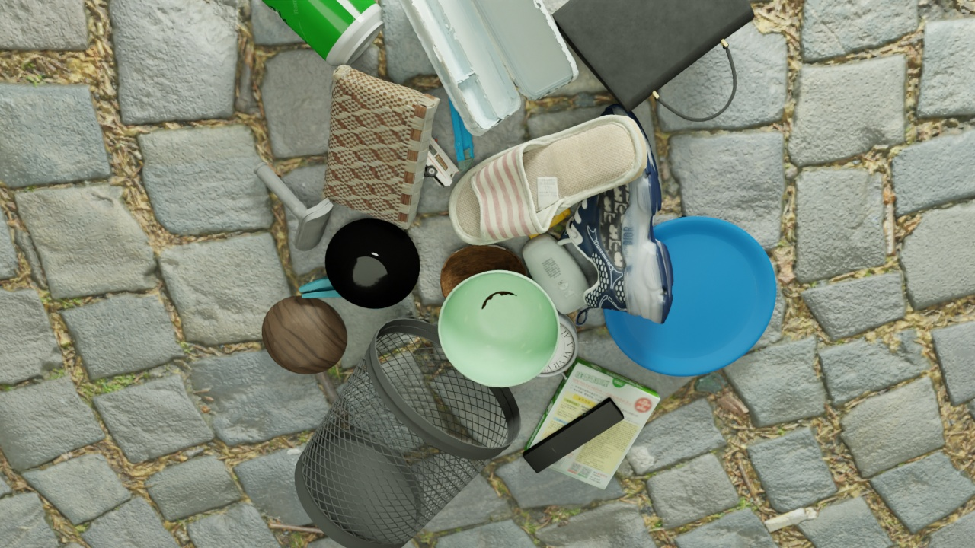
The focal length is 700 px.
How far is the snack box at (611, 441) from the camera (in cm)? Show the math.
Opposite edges: (619, 374), (564, 474)
True size parallel to the image plane ~ 16.2 cm
Size in the image = sqrt((619 - 564)**2 + (474 - 374)**2) = 114 px
Distance from the camera = focal length * true size / size in the image = 700 * 16.2 / 114 = 99.5 cm
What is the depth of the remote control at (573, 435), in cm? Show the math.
Opposite edges: (528, 464), (617, 407)
True size parallel to the image plane ~ 14.8 cm
Size in the image = sqrt((617 - 528)**2 + (464 - 407)**2) = 106 px
Distance from the camera = focal length * true size / size in the image = 700 * 14.8 / 106 = 97.7 cm
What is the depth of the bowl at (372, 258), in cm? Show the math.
Opposite edges: (324, 263), (420, 263)
True size parallel to the image plane ~ 12.1 cm
Size in the image = 420 - 324 = 96 px
Distance from the camera = focal length * true size / size in the image = 700 * 12.1 / 96 = 88.2 cm
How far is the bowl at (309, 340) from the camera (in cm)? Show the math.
Opposite edges: (261, 335), (347, 335)
True size parallel to the image plane ~ 11.8 cm
Size in the image = 347 - 261 = 86 px
Distance from the camera = focal length * true size / size in the image = 700 * 11.8 / 86 = 96.0 cm
